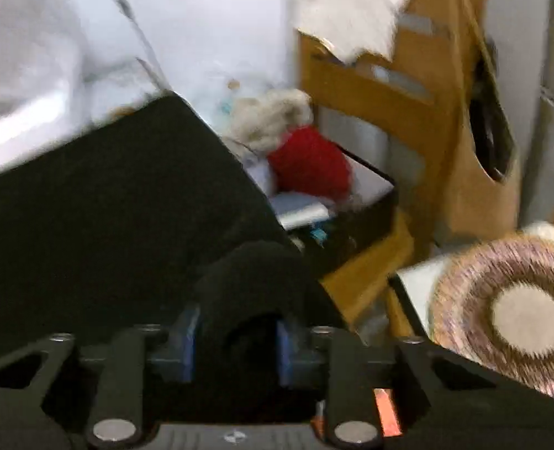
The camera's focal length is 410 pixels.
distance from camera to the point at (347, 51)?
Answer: 75.0 cm
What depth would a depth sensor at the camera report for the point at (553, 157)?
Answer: 74.7 cm
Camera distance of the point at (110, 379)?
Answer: 7.0 cm
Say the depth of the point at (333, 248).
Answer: 64.7 cm
